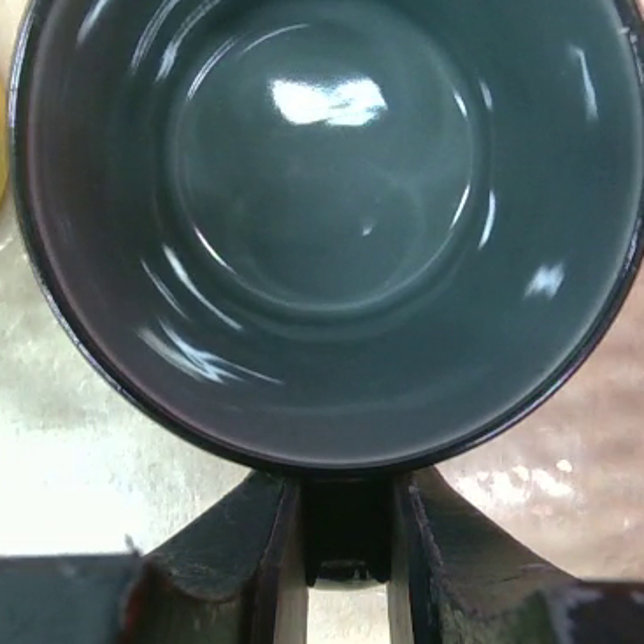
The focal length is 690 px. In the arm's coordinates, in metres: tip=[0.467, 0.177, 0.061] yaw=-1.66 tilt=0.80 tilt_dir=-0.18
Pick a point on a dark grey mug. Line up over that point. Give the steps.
Dark grey mug: pixel (334, 174)
Spot straight below the gripper: (349, 444)
Error right in the picture ≈ -0.005 m
Error up in the picture ≈ 0.051 m
Picture right, in the arm's axes = (cos(yaw), sin(yaw)) = (cos(-1.66), sin(-1.66)) = (-0.089, -0.996)
Picture up, in the arm's axes = (-sin(yaw), cos(yaw)) = (0.996, -0.089)
Move = error right * picture right + error up * picture up = -0.005 * (-0.089, -0.996) + 0.051 * (0.996, -0.089) = (0.051, 0.000) m
Goal = tip + move = (0.467, 0.177) + (0.051, 0.000) = (0.518, 0.177) m
Length of the move = sqrt(0.051^2 + 0.000^2) = 0.051 m
Already lined up (within 0.02 m)? 0.051 >= 0.02, so no
